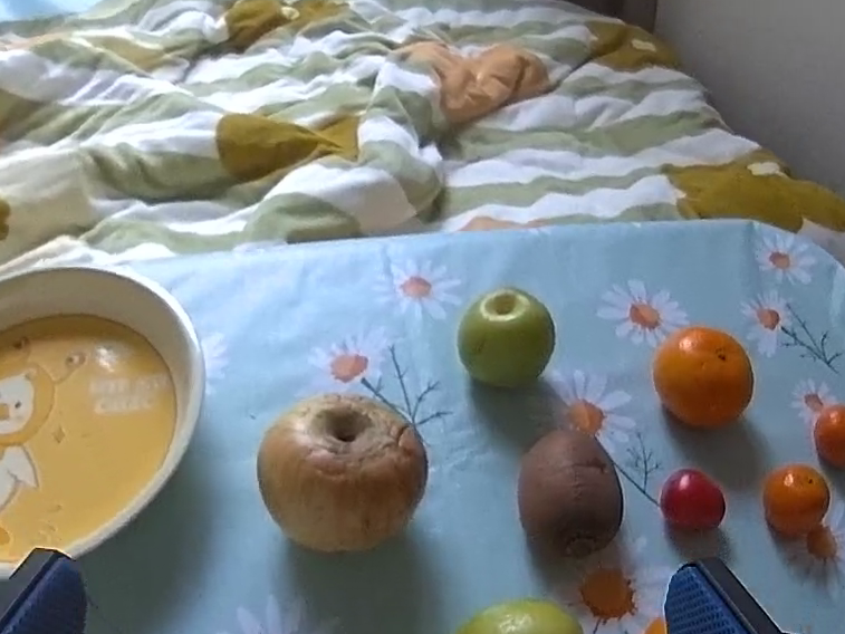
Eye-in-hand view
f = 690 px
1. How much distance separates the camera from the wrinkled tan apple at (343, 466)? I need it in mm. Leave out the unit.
269
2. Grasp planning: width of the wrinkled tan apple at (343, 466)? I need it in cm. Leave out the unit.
7.0
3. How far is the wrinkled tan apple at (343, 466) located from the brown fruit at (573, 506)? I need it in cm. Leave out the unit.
10.5
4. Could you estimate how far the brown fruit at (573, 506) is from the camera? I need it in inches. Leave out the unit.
11.5
